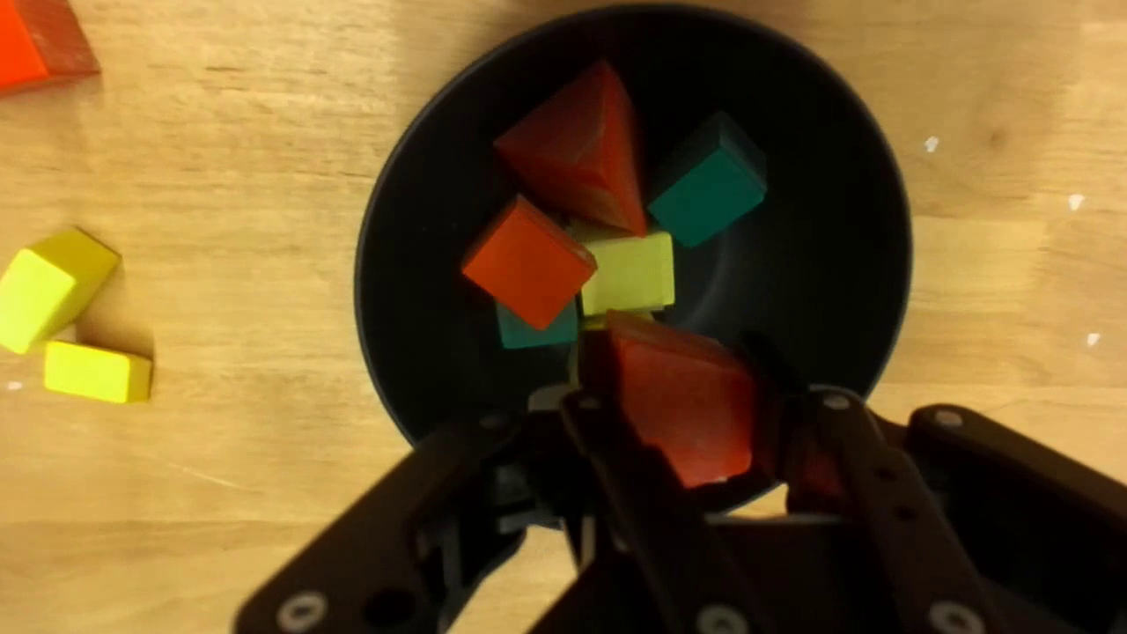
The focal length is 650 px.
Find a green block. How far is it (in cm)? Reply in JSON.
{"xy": [710, 181], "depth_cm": 20.9}
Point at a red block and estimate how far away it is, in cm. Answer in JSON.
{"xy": [530, 265], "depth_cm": 19.7}
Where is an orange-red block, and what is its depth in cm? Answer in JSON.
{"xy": [45, 47], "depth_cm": 19.4}
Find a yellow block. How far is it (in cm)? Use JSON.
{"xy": [92, 372], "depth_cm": 23.7}
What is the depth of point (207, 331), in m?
0.26
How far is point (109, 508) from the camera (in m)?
0.28
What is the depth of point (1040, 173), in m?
0.26
